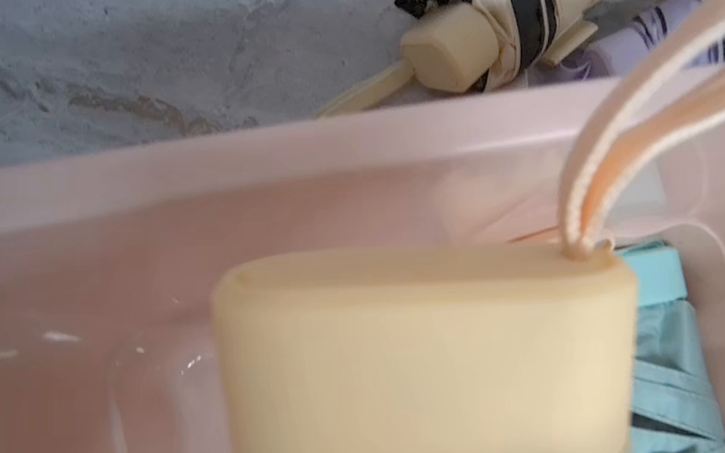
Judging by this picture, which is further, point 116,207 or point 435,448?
point 116,207

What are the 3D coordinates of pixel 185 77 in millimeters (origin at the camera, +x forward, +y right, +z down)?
(260, -79, -62)

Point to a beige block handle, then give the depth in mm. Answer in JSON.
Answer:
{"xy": [423, 381], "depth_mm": 54}

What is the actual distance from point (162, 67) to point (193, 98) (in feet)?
0.06

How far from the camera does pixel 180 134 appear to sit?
25.5 cm

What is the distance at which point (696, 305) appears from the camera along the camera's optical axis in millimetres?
198

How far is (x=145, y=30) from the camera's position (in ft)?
0.87

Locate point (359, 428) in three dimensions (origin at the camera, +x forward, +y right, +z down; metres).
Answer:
(0.055, 0.000, 0.021)

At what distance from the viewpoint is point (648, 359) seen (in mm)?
191

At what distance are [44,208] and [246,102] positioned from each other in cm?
15.3

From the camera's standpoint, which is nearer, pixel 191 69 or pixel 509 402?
pixel 509 402

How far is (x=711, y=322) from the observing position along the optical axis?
195mm

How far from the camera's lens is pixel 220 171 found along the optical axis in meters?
0.12

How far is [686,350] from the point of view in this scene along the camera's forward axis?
19.1cm

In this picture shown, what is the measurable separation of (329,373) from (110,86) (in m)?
0.24

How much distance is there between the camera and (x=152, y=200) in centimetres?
11.5

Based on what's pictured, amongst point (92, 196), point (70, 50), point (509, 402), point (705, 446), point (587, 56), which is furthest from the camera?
point (70, 50)

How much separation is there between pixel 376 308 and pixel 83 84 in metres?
0.25
